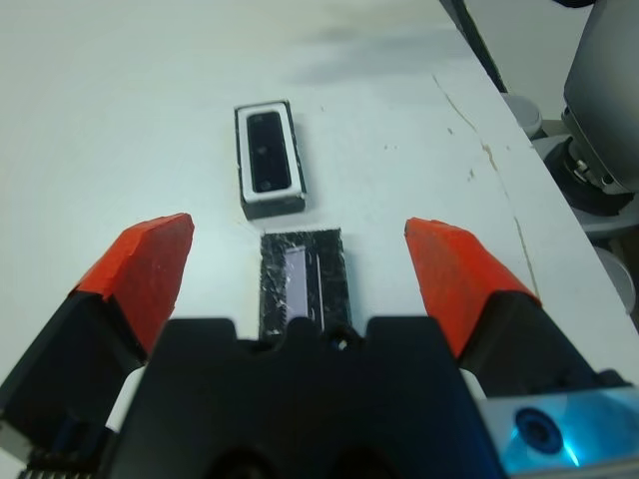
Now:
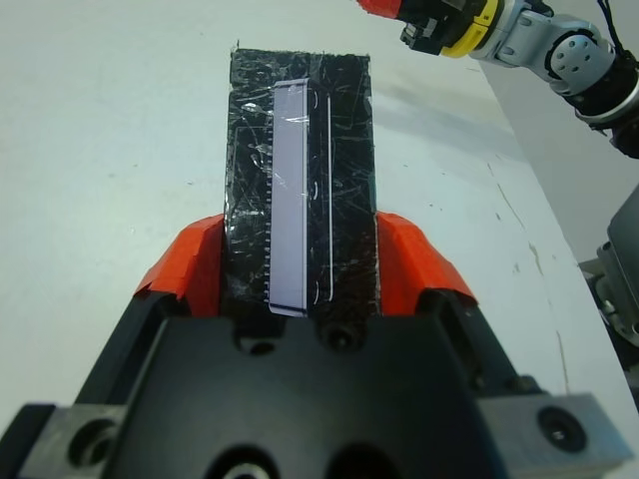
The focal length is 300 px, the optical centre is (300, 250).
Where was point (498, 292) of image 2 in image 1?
[458, 204]
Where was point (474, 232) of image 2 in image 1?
[429, 155]
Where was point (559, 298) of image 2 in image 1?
[516, 188]
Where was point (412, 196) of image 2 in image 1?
[367, 144]
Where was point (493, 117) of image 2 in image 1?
[432, 17]
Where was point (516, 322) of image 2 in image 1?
[477, 225]
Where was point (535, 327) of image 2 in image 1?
[495, 223]
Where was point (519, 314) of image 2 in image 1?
[479, 217]
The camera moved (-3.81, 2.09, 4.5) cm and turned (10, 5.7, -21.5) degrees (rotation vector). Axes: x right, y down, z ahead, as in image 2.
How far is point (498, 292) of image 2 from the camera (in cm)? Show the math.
Same point in image 1: (458, 204)
Lens distortion: small
Corrected for the turn = (458, 204) rotated by (-10, -5.7, 21.5) degrees = (419, 309)
Parallax in x = 419 - 498 = -79 px
Pixels from centre = 419 - 300 = 119 px
Depth = (focal length · move right - pixels from centre · move ahead) / parallax = (300 · (-3.81) - 119 · 4.5) / (-79) = (-1143 - 535.5) / (-79) = -1678.5 / (-79) = 21.2 cm
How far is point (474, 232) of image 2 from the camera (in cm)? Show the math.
Same point in image 1: (429, 155)
Lens distortion: small
Corrected for the turn = (429, 155) rotated by (-10, -5.7, 21.5) degrees = (407, 256)
Parallax in x = 407 - 474 = -67 px
Pixels from centre = 407 - 300 = 107 px
Depth = (focal length · move right - pixels from centre · move ahead) / parallax = (300 · (-3.81) - 107 · 4.5) / (-67) = (-1143 - 481.5) / (-67) = -1624.5 / (-67) = 24.2 cm
